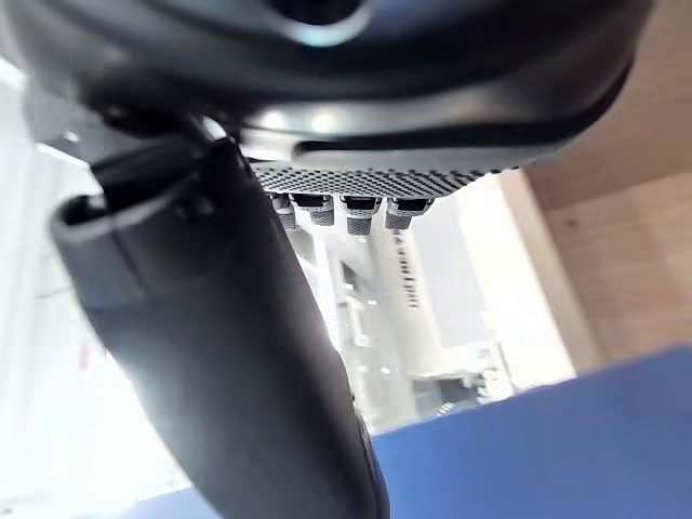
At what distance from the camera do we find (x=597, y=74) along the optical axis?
0.162 ft

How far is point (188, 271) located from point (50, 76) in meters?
0.032

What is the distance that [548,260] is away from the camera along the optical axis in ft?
0.630

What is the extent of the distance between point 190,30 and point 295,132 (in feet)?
0.063

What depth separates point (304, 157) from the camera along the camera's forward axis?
61 millimetres

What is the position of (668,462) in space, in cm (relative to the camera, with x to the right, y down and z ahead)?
(14.5, 9.2, 14.5)

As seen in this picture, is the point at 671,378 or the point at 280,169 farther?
the point at 671,378

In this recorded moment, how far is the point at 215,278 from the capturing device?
0.051 meters

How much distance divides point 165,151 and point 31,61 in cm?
2.0

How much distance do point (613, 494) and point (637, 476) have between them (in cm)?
1.4

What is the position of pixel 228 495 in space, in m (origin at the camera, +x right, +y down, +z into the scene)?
(-0.023, 0.044, 0.061)

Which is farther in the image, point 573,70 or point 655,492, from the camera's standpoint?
point 655,492

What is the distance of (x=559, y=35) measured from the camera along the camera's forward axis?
4.3 cm

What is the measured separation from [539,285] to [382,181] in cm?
15.4

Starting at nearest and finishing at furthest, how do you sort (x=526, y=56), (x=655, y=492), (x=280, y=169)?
(x=526, y=56) → (x=280, y=169) → (x=655, y=492)

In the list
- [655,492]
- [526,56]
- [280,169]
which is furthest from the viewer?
[655,492]

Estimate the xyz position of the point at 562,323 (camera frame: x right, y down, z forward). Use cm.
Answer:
(11.6, 3.4, 18.1)

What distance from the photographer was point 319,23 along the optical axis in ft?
0.128

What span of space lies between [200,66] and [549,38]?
0.149 feet

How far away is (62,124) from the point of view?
47 mm

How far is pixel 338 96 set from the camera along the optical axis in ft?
0.156

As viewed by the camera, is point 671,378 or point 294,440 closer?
point 294,440

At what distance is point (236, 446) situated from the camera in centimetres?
5.8
